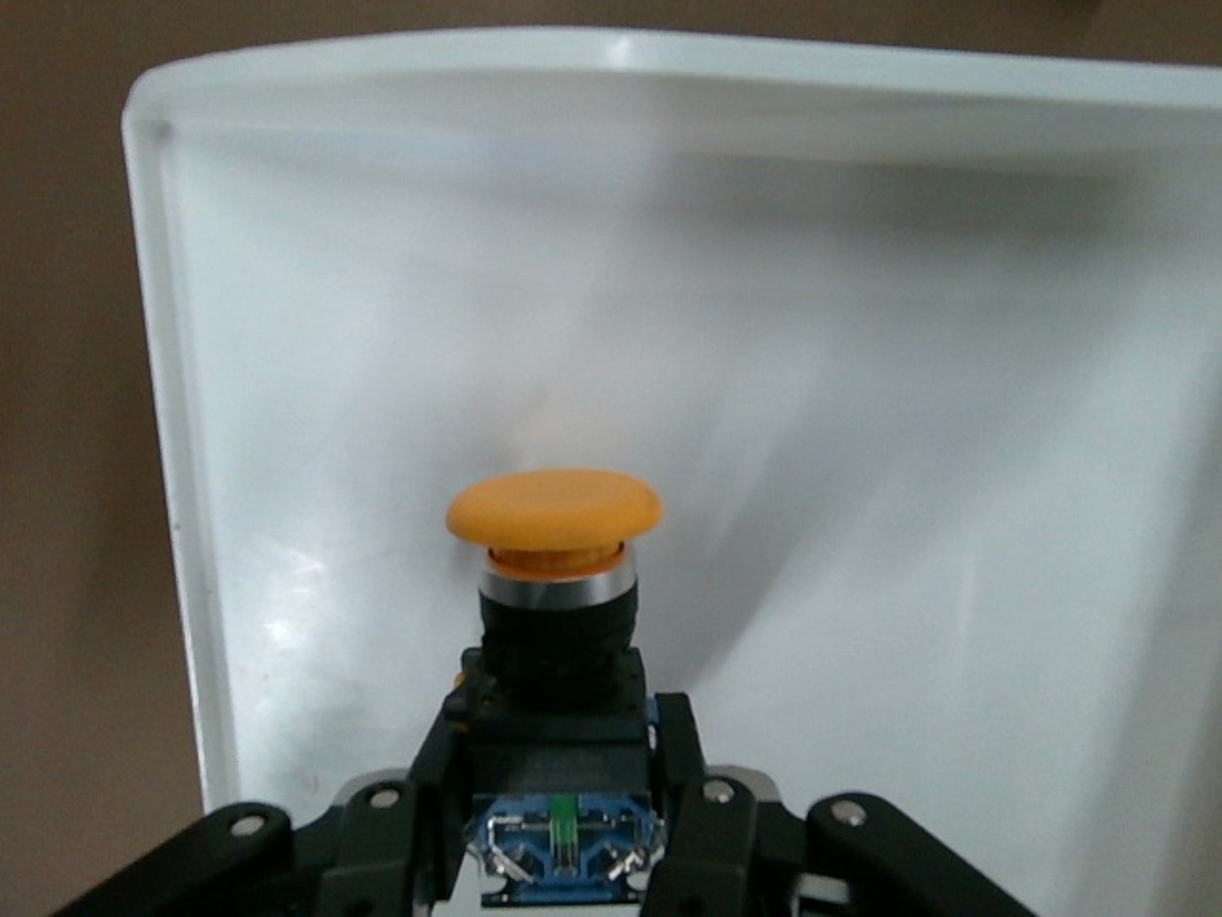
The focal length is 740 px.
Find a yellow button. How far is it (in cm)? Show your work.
Position in the image: (562, 520)
Endpoints: (447, 521), (657, 521)
Span in the image = 657 - 447 = 210 px
Actual span: about 4.1 cm
Depth = focal length * actual span / span in the image = 740 * 4.1 / 210 = 14.4 cm
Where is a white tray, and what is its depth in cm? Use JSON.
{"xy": [881, 300], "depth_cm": 17.5}
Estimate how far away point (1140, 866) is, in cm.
21.9
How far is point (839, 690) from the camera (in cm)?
19.9
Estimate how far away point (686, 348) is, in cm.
17.5
